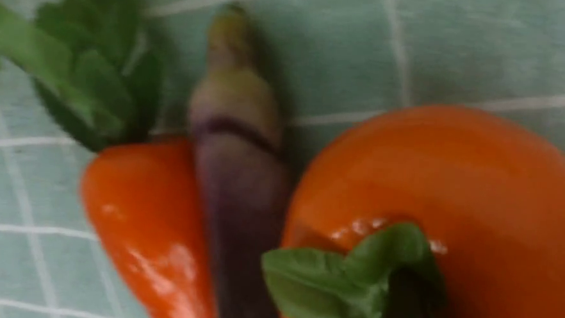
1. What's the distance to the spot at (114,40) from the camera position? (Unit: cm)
approximately 20.5 cm
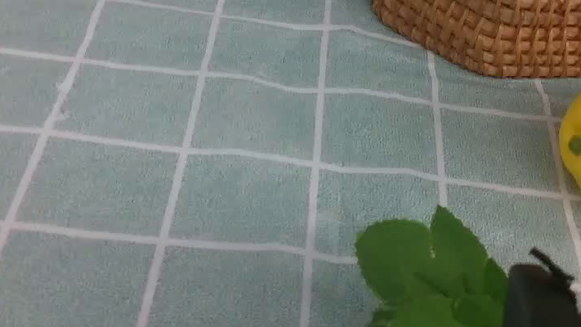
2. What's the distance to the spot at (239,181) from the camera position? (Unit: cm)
approximately 26.2 cm
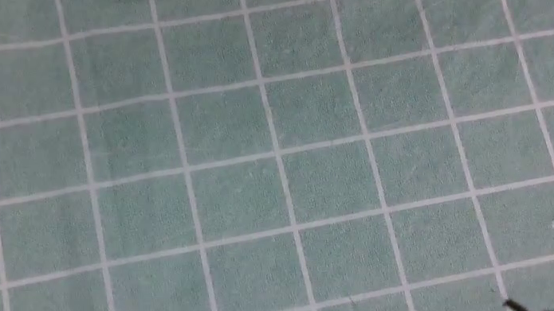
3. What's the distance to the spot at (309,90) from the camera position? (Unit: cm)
approximately 38.3 cm
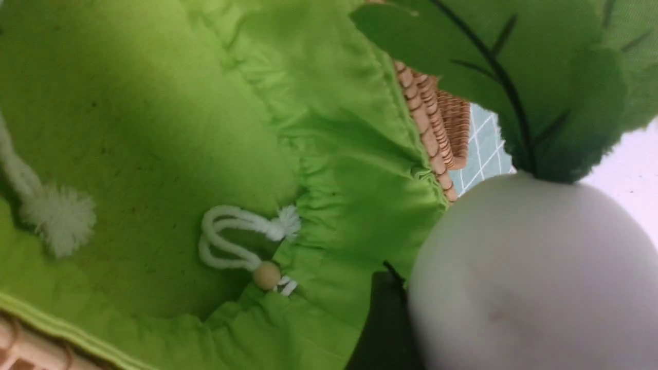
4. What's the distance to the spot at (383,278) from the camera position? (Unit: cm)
approximately 10.9 cm
